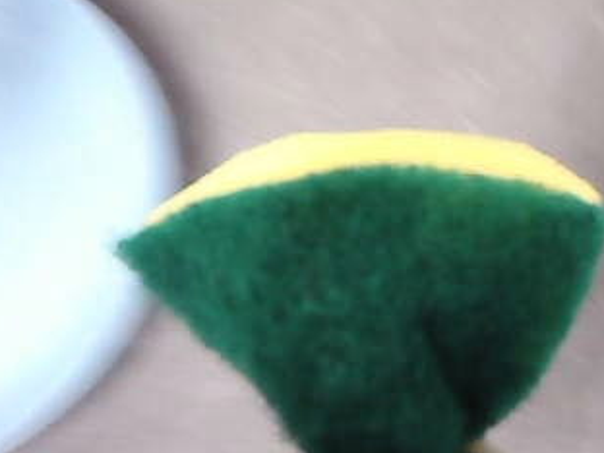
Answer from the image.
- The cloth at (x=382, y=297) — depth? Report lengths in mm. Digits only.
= 97
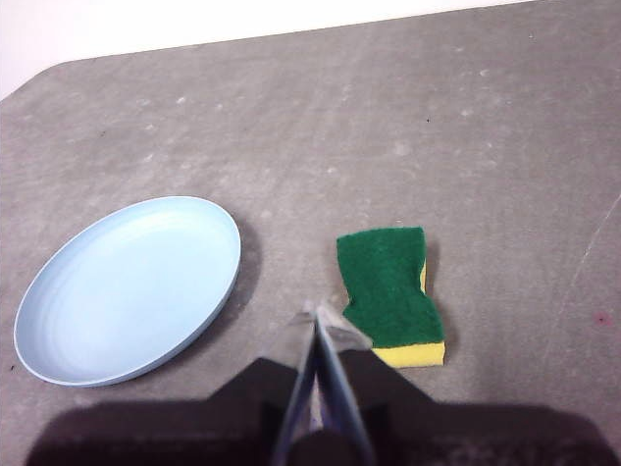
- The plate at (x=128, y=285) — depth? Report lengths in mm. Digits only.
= 408
